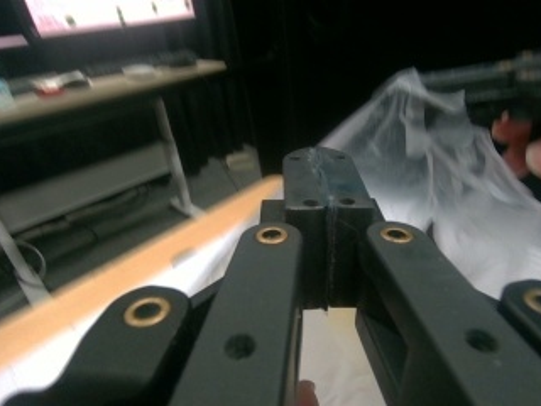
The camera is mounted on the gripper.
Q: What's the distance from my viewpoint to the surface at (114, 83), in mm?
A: About 1228 millimeters.
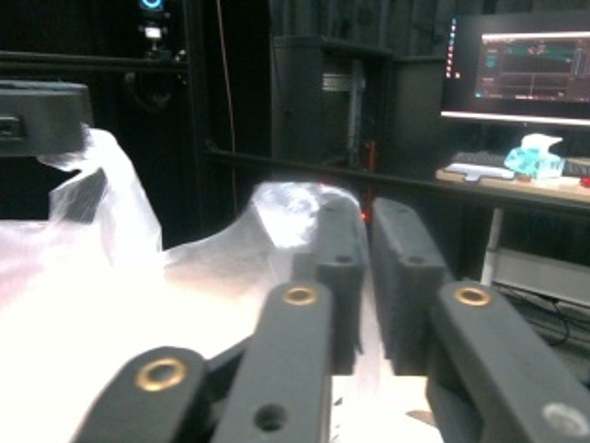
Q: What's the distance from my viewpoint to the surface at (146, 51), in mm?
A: About 1401 millimeters.
